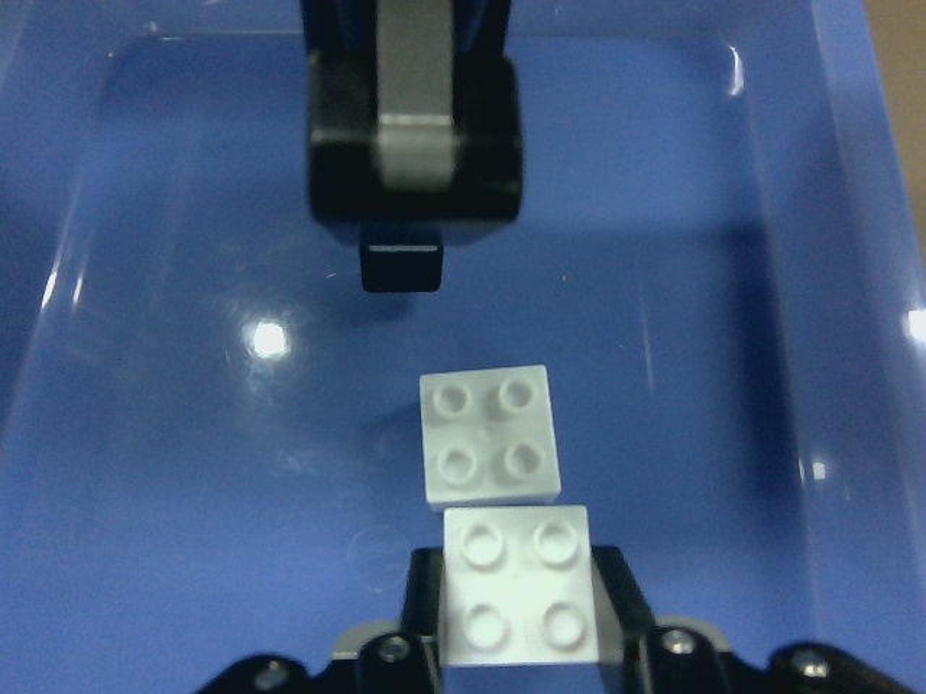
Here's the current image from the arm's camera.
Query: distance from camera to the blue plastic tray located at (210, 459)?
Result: 7.2 in
